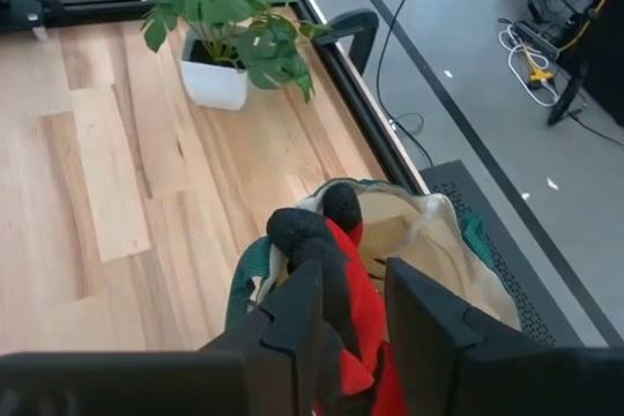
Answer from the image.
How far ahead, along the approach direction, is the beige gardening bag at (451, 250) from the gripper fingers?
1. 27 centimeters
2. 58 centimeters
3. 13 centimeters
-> 3
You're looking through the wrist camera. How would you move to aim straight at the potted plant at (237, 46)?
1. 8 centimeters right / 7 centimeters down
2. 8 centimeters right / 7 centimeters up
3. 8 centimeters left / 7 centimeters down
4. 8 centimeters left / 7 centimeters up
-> 4
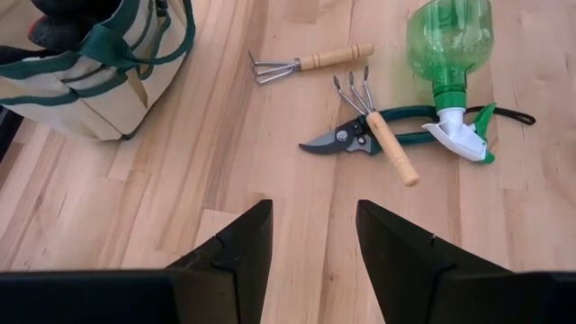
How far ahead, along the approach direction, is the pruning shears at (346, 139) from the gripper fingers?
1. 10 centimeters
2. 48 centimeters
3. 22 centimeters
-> 3
